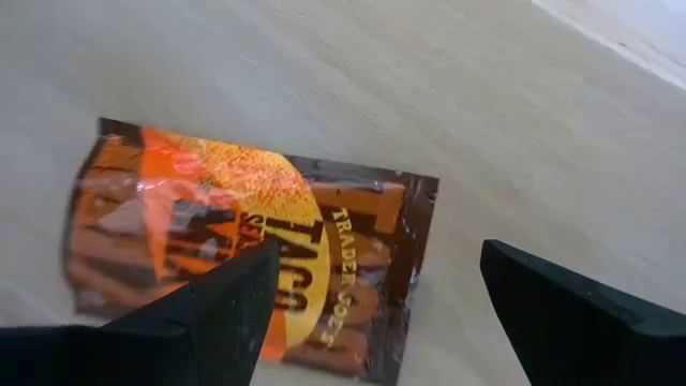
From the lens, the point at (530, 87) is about 118 mm away.
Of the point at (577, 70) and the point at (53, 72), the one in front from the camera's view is the point at (577, 70).
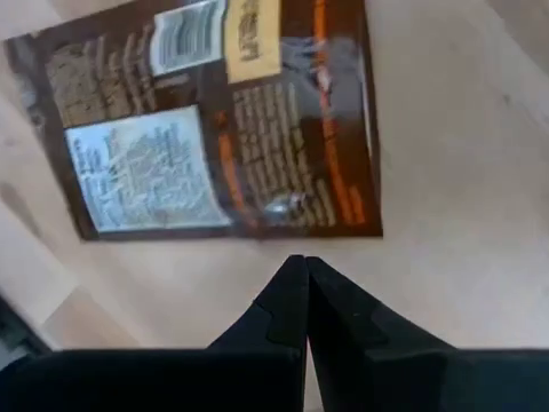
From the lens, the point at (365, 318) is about 67 mm away.
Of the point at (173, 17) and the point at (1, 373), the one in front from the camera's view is the point at (173, 17).
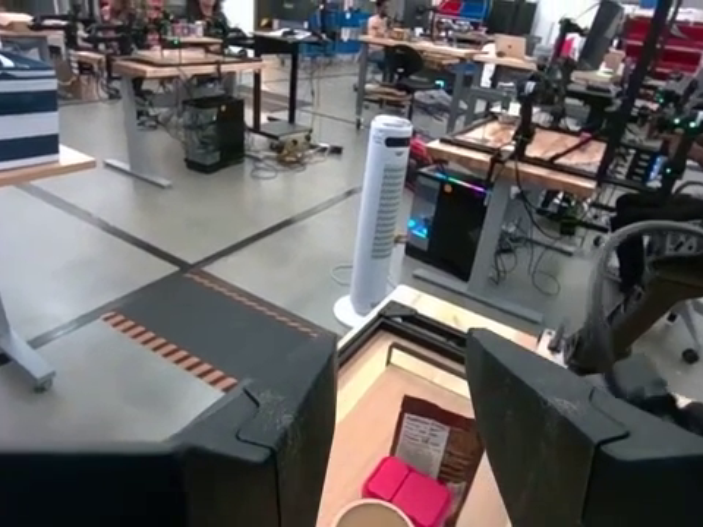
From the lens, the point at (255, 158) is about 4261 mm away.
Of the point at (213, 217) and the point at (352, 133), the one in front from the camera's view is the point at (213, 217).
